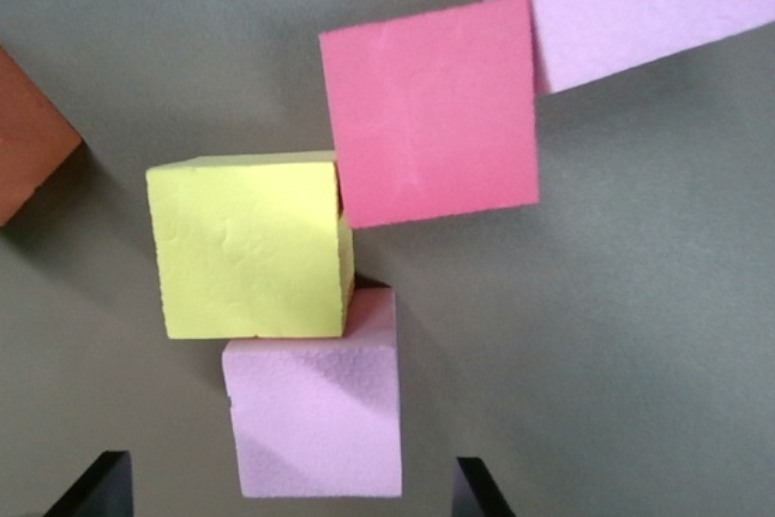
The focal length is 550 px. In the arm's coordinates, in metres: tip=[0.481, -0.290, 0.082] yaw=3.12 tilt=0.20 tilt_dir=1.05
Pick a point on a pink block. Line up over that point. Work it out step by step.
Pink block: pixel (316, 413)
Where the gripper would land: (306, 432)
Gap right in the image ≈ 0.004 m
Gap up in the image ≈ 0.008 m
Image right, in the arm's axes = (cos(yaw), sin(yaw)) = (cos(3.12), sin(3.12)) = (-1.000, 0.022)
Image up, in the arm's axes = (-sin(yaw), cos(yaw)) = (-0.022, -1.000)
Move = gap right × image right + gap up × image up = 0.004 × (-1.000, 0.022) + 0.008 × (-0.022, -1.000) = (-0.004, -0.008) m
Target = tip + move = (0.481, -0.290) + (-0.004, -0.008) = (0.477, -0.298) m
Length of the move = √((-0.004)² + (-0.008)²) = 0.009 m
Lined up to begin with (within 0.02 m)? 0.009 < 0.02, so yes
